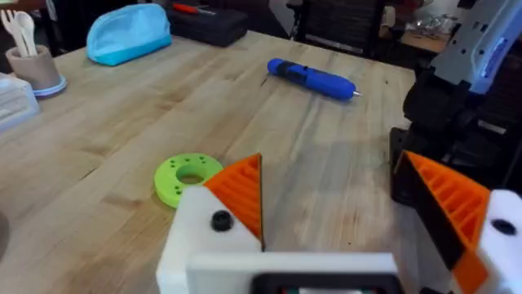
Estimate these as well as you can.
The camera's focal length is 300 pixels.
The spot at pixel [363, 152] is 0.0 centimeters above the table.
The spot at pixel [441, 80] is 14.5 centimeters above the table.
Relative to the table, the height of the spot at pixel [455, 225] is 19.9 centimeters.
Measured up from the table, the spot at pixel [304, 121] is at 0.0 centimeters.
